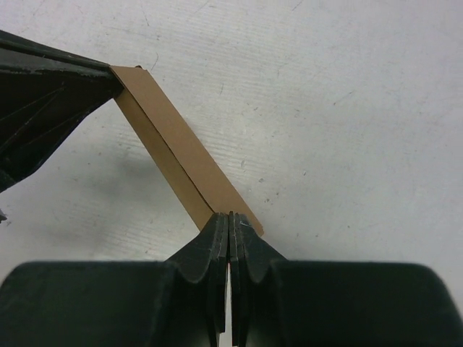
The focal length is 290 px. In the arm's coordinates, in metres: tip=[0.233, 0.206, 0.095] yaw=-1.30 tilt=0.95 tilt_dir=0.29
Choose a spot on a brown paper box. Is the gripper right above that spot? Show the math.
Brown paper box: pixel (205, 191)
Spot straight below the gripper: (224, 208)
Gap right in the picture ≈ -0.011 m
Gap up in the picture ≈ 0.009 m
Picture right, in the arm's axes = (cos(yaw), sin(yaw)) = (cos(-1.30), sin(-1.30)) = (0.267, -0.964)
Picture up, in the arm's axes = (-sin(yaw), cos(yaw)) = (0.964, 0.267)
Move = gap right * picture right + gap up * picture up = -0.011 * (0.267, -0.964) + 0.009 * (0.964, 0.267) = (0.006, 0.013) m
New position = tip + move = (0.233, 0.206) + (0.006, 0.013) = (0.239, 0.219) m
Length of the move = sqrt(0.006^2 + 0.013^2) = 0.014 m
Lined up (within 0.02 m)? 0.014 < 0.02, so yes
